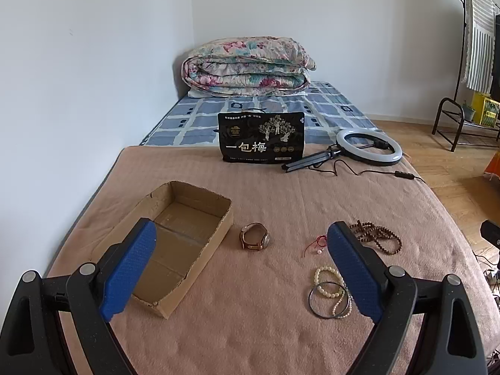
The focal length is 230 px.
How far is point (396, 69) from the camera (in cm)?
152.6
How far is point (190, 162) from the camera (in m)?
0.680
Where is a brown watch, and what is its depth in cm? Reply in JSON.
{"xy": [264, 241], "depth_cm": 41.1}
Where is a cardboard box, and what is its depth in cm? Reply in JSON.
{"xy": [191, 217], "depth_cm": 48.1}
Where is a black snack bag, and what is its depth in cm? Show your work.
Pixel: (250, 136)
Endpoints: (219, 137), (303, 137)
Span in pixels = 303 - 219 = 84 px
Physical span ≈ 23.4 cm
Depth = focal length · physical span / span in pixels = 230 · 23.4 / 84 = 64.1 cm
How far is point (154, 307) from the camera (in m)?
0.257
